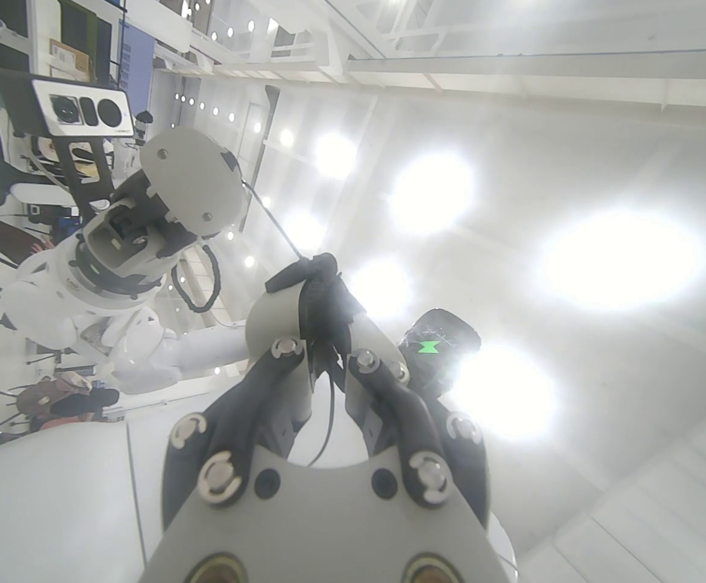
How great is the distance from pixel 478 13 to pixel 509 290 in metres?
3.244

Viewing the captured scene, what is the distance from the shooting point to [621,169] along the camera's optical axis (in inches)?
108.35

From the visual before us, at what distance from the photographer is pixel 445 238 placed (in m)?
3.683

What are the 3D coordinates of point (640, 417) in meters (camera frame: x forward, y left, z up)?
(2.958, -2.850, -1.260)

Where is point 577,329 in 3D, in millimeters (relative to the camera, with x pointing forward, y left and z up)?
(3129, -2391, -408)

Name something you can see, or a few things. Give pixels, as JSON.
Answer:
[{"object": "strap", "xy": [274, 217]}]

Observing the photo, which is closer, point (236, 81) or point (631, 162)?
point (631, 162)

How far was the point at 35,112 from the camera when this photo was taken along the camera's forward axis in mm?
149

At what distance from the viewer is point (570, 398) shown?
3201mm

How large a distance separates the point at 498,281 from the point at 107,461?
371.1 centimetres

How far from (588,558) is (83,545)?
4.774m

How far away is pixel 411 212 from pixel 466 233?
2.681ft

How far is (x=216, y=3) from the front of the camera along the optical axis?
4.601 meters

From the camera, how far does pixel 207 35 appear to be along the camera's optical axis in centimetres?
489.1

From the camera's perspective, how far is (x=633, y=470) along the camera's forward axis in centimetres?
300.4

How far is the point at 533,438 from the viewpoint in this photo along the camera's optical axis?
3.372 meters

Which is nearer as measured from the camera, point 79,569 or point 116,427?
point 79,569
